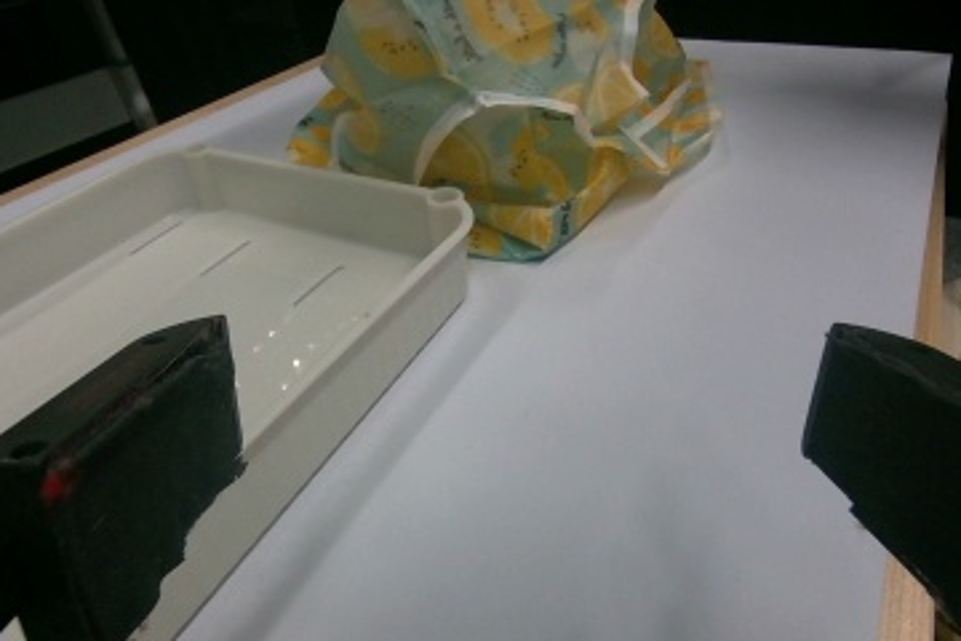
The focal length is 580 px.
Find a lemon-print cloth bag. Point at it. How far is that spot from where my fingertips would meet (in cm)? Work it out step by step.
Where the fingertips would meet: pixel (519, 353), depth ≈ 11.2 cm
Lemon-print cloth bag: pixel (519, 100), depth ≈ 26.2 cm
Ahead = object depth − fingertip depth = 26.2 − 11.2 = 15.0 cm
Right of the fingertips ≈ 1.4 cm
Down from the fingertips ≈ -10.6 cm
Straight-line distance = √(ahead² + right² + down²) = √(15.0² + 1.4² + (-10.6)²) = 18.4 cm
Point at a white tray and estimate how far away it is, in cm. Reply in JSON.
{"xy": [310, 252], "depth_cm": 29.7}
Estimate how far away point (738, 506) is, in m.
0.172
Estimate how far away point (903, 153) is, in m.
0.341
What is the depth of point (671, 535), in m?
0.167
